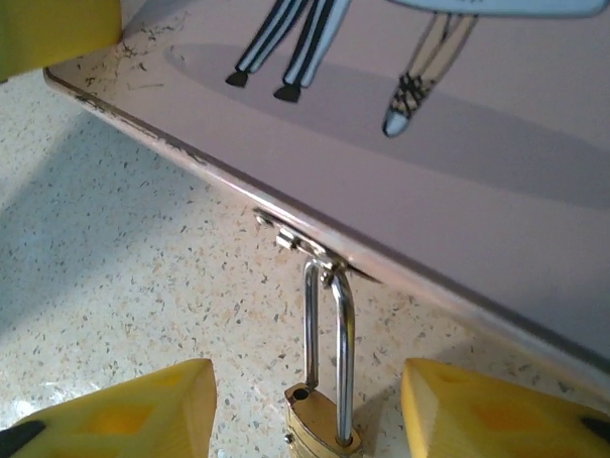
- Please report the distance between the lens and pixel 422,444. (in centimetres)
- 7.8 centimetres.
- Please report the distance between the lens and pixel 27,181. (in centimetres)
- 29.7 centimetres.
- Please report the distance between the lens and pixel 319,117. (in centimetres)
- 7.0 centimetres.
- Please report the distance between the lens and pixel 497,396. (in centimetres)
- 7.1 centimetres.
- Please report the distance between the lens and pixel 257,80. (in centimetres)
- 7.9 centimetres.
- Please report the distance between the lens and pixel 66,143. (in centimetres)
- 28.3 centimetres.
